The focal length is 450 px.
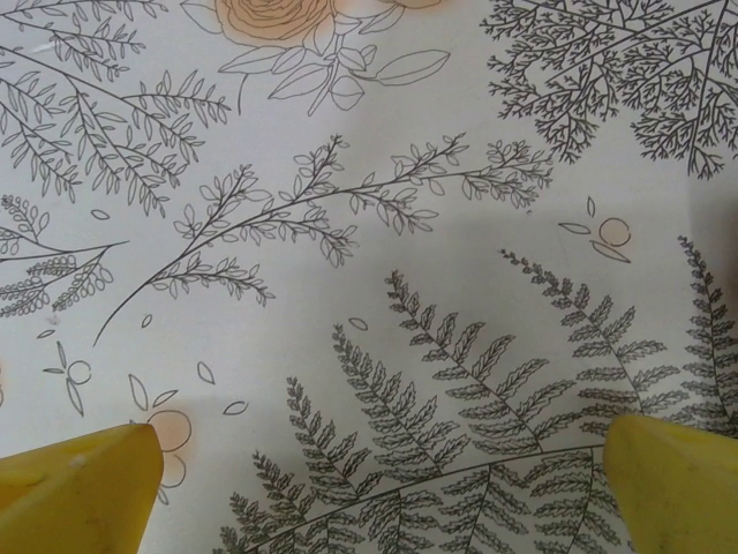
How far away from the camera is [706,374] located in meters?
0.106

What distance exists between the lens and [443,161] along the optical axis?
4.64 inches

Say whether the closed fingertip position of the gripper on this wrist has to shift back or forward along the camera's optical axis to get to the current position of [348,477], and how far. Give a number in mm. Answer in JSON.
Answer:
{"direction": "forward", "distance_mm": 18}

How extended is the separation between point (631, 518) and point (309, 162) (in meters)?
0.109

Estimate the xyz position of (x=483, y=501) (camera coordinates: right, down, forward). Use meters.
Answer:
(0.027, 0.054, 0.108)

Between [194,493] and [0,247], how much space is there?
90mm

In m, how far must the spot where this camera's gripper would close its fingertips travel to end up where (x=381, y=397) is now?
0.020

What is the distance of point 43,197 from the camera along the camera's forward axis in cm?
12.9

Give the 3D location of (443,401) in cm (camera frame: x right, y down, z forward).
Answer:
(1.8, 3.1, 11.2)

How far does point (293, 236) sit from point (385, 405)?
0.165ft

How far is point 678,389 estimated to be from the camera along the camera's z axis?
106 mm

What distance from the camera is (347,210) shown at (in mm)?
119

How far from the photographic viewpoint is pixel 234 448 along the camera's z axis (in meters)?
0.116

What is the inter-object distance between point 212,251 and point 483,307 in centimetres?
7.3

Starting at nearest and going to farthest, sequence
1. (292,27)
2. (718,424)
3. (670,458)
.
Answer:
(670,458) < (718,424) < (292,27)

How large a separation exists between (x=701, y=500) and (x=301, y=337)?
3.40 inches

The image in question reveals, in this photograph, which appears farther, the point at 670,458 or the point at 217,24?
the point at 217,24

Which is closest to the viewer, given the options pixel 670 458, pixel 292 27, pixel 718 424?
pixel 670 458

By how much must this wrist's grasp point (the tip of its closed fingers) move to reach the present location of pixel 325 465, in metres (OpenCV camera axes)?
(-0.014, 0.013, 0.019)

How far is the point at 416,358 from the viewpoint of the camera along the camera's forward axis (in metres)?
0.113

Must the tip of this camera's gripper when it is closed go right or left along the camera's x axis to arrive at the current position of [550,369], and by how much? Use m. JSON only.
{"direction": "right", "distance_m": 0.042}

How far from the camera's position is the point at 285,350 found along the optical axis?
0.384ft

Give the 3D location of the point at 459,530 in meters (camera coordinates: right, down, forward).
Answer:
(0.021, 0.061, 0.108)

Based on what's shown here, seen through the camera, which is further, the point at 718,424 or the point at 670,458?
the point at 718,424

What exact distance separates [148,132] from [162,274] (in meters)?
0.041

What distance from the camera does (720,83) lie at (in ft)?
0.369

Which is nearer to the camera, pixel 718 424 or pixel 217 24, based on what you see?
pixel 718 424
